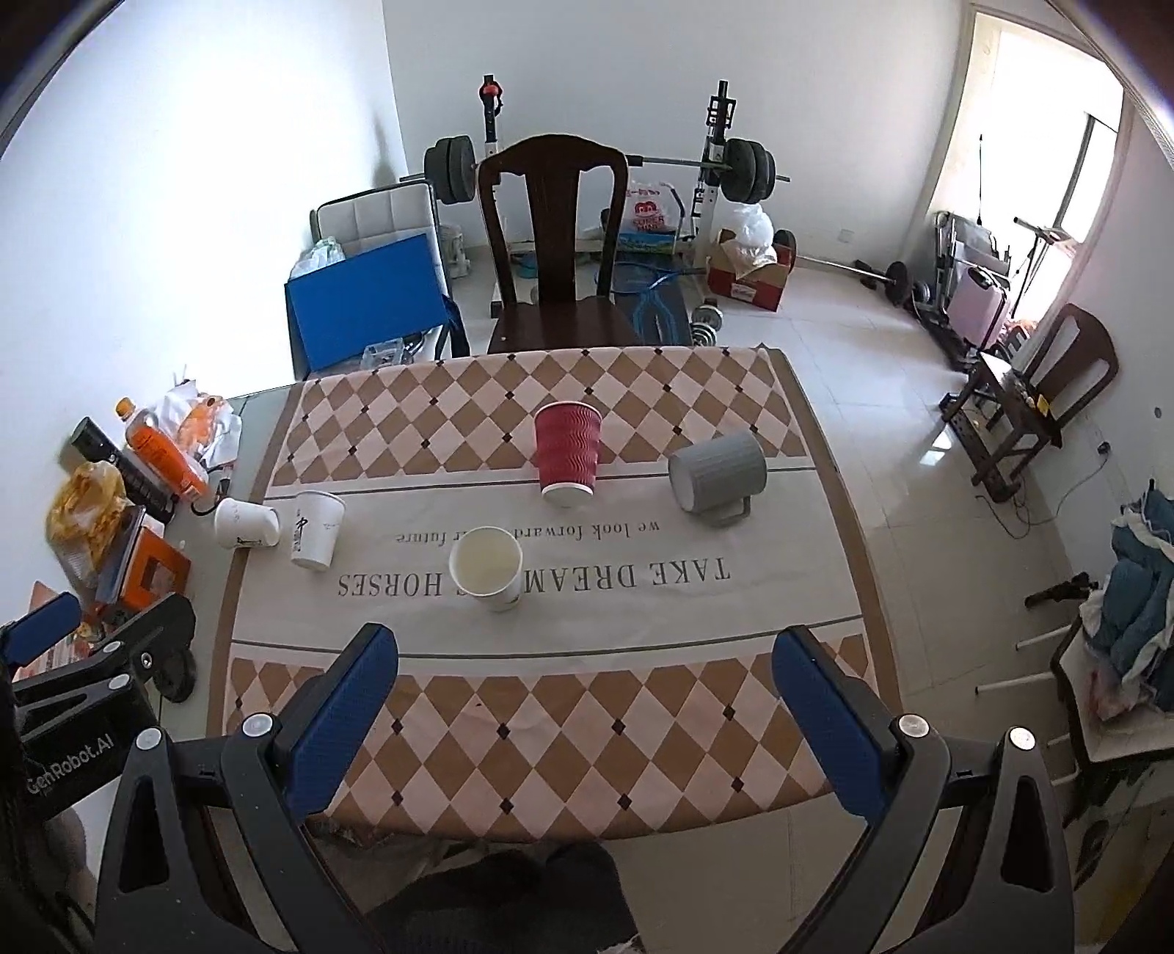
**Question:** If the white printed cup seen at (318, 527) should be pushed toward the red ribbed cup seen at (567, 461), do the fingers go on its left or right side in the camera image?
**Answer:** left

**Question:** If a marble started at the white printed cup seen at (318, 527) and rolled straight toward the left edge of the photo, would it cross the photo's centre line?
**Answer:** no

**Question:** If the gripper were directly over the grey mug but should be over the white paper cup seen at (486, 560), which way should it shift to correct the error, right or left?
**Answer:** left

